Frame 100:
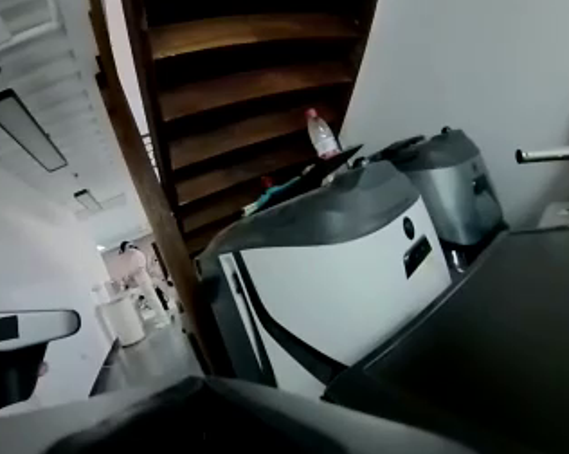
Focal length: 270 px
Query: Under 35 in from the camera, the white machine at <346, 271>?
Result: yes
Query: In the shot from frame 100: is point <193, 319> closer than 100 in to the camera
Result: yes
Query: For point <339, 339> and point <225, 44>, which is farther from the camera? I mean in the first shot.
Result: point <225, 44>
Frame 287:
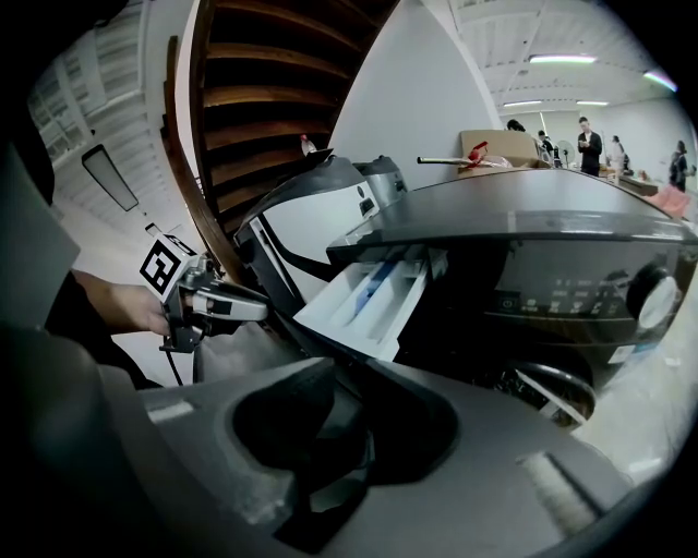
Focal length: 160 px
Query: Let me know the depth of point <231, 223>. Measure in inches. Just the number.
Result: 54.7
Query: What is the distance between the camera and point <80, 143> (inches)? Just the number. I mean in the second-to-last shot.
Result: 89.3
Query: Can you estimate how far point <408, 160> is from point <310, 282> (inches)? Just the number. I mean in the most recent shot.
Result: 56.4
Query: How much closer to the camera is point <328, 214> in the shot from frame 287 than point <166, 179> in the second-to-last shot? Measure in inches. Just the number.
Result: 32.0
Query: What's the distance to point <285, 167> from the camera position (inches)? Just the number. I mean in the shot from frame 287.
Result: 55.6
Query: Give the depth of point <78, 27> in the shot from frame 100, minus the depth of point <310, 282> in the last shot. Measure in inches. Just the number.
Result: 13.2
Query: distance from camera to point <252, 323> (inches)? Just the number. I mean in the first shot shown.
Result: 27.8
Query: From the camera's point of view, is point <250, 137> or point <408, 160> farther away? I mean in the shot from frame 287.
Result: point <408, 160>
